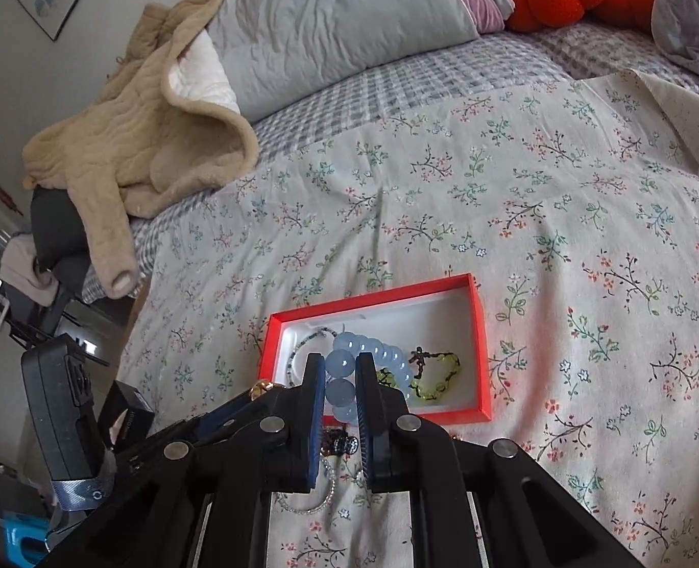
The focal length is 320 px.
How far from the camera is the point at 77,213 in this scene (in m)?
0.833

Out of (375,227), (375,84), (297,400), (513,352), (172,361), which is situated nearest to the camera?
(297,400)

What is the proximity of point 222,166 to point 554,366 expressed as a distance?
585 mm

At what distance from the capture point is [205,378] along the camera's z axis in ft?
1.176

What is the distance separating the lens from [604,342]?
175 mm

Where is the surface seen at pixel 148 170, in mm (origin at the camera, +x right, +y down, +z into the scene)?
(-640, -364, 808)

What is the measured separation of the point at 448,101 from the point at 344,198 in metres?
0.204

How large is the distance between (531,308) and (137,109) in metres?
1.145

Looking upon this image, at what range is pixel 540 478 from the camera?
0.051 metres

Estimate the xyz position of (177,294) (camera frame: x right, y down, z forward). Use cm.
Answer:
(-31.1, 2.0, 51.0)

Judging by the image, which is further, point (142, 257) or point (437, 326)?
point (142, 257)

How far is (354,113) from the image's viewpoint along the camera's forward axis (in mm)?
458

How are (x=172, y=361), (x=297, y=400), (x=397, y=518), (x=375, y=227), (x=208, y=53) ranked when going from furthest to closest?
(x=208, y=53), (x=172, y=361), (x=375, y=227), (x=397, y=518), (x=297, y=400)

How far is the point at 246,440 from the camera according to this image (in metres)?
0.071

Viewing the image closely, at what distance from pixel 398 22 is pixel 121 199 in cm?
95.7

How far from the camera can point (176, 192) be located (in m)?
0.658

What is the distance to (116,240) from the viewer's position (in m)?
0.742

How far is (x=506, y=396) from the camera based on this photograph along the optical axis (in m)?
0.198

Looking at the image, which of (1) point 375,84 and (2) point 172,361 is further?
(1) point 375,84

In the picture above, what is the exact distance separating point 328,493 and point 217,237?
0.480 m

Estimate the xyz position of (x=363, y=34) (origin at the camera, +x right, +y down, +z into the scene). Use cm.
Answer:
(3.1, -50.2, 48.7)

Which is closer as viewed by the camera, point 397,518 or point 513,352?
point 397,518

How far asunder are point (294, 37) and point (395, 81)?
10.65 inches
